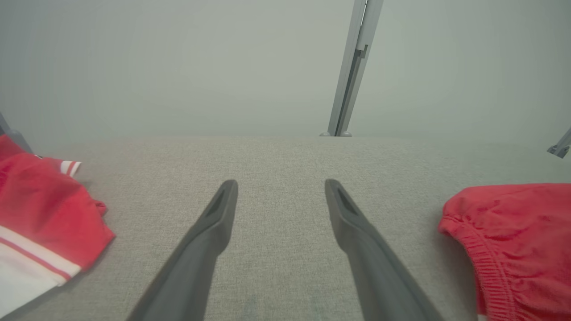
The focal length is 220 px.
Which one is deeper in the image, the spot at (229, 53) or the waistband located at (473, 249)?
the spot at (229, 53)
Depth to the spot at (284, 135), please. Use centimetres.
approximately 71.1 centimetres
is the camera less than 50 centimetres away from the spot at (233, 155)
yes
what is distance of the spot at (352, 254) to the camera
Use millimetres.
approximately 75 millimetres
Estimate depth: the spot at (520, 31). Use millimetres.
approximately 604 millimetres
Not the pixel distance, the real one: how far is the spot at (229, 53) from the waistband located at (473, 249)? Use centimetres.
approximately 60.6 centimetres
